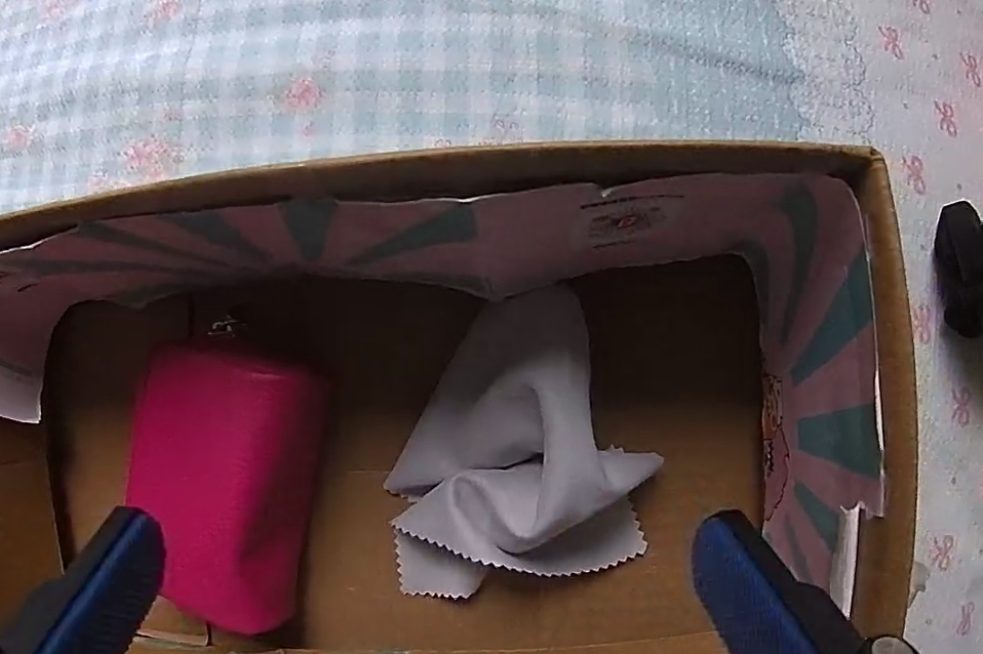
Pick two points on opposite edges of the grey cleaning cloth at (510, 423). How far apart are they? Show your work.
Real size ≈ 9.4 cm
Edge pixels: (486, 305), (541, 574)
Size in pixels = √((541 − 486)² + (574 − 305)²) = 275 px
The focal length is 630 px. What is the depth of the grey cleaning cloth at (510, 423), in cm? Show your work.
Distance = focal length × real size / size in pixels = 630 × 9.4 / 275 = 21.5 cm
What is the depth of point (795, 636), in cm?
7.0
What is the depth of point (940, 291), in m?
0.19
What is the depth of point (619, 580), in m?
0.21
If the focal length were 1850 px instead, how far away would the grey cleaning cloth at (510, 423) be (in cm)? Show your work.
Distance = focal length × real size / size in pixels = 1850 × 9.4 / 275 = 63.2 cm
